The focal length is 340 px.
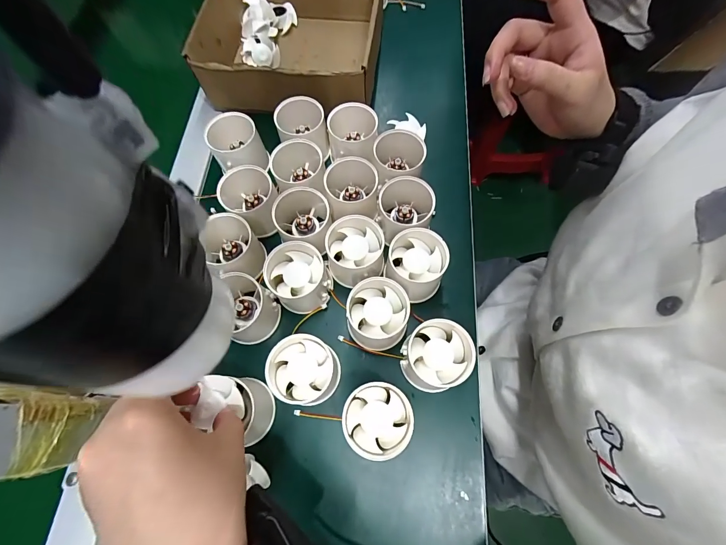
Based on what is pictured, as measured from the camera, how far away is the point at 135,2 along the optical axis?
3.043 feet

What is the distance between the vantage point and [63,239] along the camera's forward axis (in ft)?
0.205

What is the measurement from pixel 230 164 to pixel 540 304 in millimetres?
341

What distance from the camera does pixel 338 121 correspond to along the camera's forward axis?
1.175ft

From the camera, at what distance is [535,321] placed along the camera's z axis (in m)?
0.321

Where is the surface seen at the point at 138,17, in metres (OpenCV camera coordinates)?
(-0.645, -0.732, 0.964)

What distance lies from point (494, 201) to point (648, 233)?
1.064 metres

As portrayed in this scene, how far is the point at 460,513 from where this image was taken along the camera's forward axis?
0.872 ft

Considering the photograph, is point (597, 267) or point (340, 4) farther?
point (340, 4)

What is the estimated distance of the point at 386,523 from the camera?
0.265 m

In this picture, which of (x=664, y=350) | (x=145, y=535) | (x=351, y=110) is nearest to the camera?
(x=145, y=535)

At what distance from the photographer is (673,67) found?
2.116 ft

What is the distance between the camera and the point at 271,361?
0.871ft

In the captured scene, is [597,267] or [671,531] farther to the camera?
[597,267]

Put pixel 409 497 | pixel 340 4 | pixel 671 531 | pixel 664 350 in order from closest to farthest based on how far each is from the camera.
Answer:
1. pixel 671 531
2. pixel 664 350
3. pixel 409 497
4. pixel 340 4

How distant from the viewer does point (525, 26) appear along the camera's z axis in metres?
0.250

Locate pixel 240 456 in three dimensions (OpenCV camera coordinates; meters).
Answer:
(-0.065, 0.098, 0.179)

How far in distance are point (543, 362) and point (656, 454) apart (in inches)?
4.72

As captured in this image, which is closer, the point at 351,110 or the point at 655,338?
the point at 655,338

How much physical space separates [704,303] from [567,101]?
16.5 centimetres

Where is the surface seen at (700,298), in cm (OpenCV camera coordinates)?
(17.3, 1.3, 17.2)

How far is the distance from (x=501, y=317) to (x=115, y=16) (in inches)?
50.56

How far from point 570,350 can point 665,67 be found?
78.7 cm
